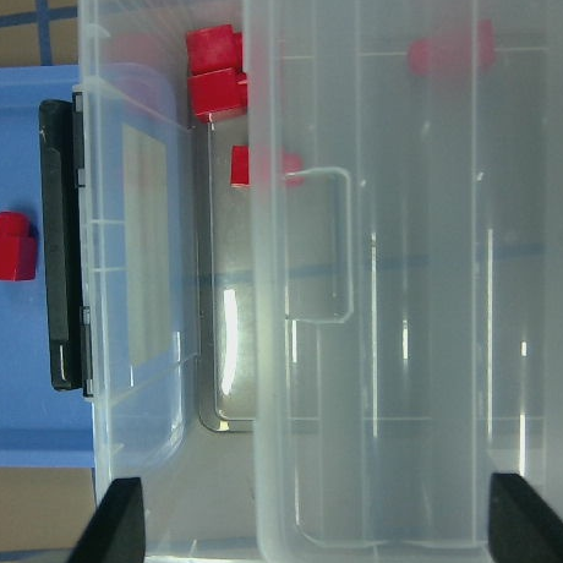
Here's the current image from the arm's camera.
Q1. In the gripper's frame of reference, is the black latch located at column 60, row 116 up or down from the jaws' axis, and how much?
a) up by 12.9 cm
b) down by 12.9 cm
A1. a)

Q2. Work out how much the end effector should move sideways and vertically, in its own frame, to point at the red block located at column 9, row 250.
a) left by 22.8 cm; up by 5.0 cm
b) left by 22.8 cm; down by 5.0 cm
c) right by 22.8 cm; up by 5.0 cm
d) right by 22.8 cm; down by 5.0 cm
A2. a)

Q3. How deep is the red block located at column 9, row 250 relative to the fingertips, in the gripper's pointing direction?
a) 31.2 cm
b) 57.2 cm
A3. a)

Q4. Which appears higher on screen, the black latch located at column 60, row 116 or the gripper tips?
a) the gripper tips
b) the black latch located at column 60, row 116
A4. b)

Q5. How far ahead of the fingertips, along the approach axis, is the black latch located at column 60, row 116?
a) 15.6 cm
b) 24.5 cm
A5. a)

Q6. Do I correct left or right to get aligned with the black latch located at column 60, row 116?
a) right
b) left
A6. b)

